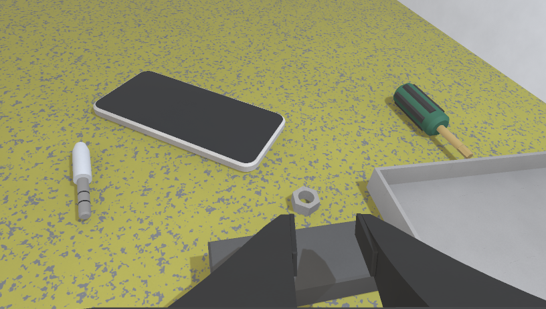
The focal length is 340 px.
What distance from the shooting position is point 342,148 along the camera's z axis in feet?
0.871

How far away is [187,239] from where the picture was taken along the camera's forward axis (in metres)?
0.195

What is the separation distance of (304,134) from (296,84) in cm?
7.5

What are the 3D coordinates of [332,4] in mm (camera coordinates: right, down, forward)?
(88, -223, 501)

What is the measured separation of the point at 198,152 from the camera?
0.242 metres

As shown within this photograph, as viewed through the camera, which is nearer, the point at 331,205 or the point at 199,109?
the point at 331,205

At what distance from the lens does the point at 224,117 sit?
0.267m

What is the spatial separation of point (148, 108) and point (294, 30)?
0.229 m

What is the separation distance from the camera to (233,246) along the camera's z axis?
0.556ft

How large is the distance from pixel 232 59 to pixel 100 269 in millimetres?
240

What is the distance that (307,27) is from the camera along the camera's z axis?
0.430 metres

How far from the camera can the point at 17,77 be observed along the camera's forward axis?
295 mm

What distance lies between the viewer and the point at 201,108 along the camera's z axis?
10.75 inches

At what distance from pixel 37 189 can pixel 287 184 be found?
157 millimetres

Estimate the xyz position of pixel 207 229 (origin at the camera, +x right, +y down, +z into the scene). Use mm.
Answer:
(-39, 45, 201)

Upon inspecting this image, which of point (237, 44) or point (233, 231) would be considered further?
point (237, 44)

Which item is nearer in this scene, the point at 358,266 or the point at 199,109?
the point at 358,266
